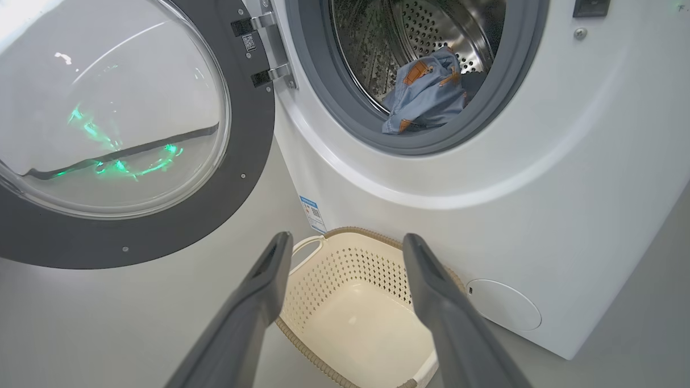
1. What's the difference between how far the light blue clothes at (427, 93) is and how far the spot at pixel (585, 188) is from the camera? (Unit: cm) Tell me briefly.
14.0 cm, approximately.
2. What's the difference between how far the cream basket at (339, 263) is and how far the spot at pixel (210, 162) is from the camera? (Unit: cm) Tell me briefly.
10.0 cm, approximately.
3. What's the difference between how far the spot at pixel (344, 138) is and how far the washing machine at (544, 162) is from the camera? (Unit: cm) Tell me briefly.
19.4 cm, approximately.
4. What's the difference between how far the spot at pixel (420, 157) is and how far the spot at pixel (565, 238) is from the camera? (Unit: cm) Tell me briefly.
9.6 cm, approximately.
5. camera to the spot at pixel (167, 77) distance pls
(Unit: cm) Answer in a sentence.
The depth is 36.0 cm.
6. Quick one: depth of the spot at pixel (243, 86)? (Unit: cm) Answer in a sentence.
The depth is 41.3 cm.
